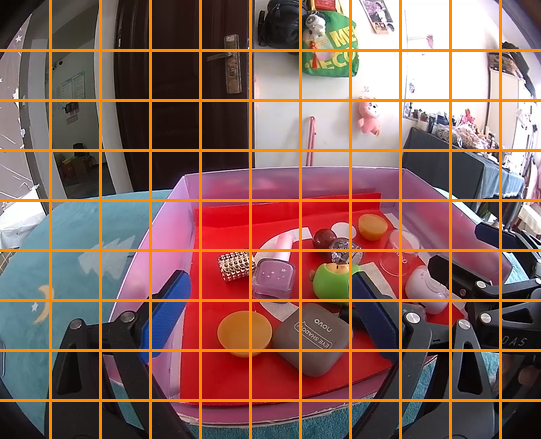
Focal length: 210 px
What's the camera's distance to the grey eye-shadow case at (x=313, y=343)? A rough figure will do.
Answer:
12 cm.
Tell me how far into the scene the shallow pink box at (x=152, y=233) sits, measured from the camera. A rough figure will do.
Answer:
14 cm.
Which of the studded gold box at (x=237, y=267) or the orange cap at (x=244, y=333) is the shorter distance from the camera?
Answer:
The orange cap.
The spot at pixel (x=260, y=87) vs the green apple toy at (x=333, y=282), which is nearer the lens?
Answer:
The green apple toy at (x=333, y=282).
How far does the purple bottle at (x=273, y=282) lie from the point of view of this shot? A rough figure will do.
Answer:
16 cm.
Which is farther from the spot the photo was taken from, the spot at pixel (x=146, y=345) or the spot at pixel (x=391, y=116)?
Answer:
The spot at pixel (x=391, y=116).
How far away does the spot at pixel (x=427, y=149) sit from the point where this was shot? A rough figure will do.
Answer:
102 cm.
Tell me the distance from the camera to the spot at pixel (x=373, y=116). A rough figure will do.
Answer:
102 cm.
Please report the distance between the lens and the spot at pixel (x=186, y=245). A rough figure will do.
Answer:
22 cm.
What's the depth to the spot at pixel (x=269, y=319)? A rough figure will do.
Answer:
15 cm.
